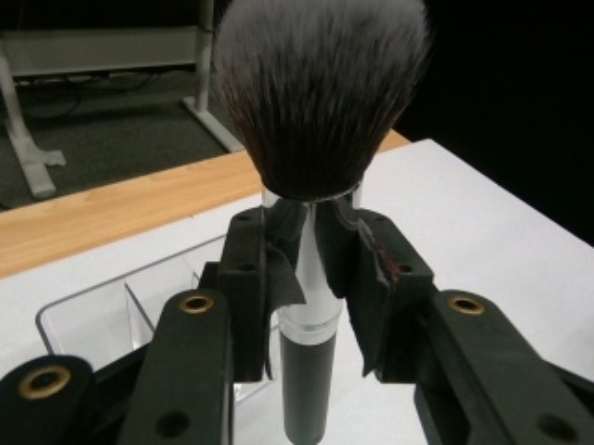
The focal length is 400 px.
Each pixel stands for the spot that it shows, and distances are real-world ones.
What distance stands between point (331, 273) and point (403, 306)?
2.1 centimetres

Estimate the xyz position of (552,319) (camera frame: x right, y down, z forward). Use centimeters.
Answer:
(23.7, 9.1, 39.2)

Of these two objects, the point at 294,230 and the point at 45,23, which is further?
the point at 45,23

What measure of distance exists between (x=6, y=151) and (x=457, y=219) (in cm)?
155.1

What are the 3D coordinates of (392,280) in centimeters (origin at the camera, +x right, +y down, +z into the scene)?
(1.7, 1.1, 7.5)

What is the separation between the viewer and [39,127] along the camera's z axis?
59.09 inches

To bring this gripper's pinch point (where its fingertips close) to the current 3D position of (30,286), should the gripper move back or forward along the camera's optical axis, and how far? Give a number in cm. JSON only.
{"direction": "forward", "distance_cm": 17.7}

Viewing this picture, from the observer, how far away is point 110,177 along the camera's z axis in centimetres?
138.7

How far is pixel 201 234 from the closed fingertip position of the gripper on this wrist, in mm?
272

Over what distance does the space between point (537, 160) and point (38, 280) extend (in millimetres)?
871

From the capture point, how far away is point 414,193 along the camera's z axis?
1.613 feet

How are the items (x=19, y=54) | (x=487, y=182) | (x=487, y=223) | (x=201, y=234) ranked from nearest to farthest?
1. (x=201, y=234)
2. (x=487, y=223)
3. (x=487, y=182)
4. (x=19, y=54)

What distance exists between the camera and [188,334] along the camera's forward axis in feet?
0.201

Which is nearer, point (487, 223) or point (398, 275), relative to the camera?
point (398, 275)

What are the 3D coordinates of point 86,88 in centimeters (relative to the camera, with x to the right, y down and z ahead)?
(-97.9, -62.6, 178.8)

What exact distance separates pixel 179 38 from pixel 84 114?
51.9cm

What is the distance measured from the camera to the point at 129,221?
38.6cm

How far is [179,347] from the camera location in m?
0.058

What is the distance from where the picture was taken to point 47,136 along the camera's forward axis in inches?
57.84

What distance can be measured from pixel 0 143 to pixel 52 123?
0.214 m

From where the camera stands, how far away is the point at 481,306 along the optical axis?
0.235 ft

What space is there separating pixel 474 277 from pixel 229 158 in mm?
305

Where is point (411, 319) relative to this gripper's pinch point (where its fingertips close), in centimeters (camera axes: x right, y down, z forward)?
(1.9, 1.2, -3.6)

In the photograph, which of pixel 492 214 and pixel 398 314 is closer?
pixel 398 314

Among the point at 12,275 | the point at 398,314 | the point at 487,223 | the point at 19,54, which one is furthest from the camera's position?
the point at 19,54

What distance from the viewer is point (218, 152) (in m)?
1.642

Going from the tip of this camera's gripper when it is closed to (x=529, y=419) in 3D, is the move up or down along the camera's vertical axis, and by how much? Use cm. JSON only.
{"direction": "down", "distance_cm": 1.7}
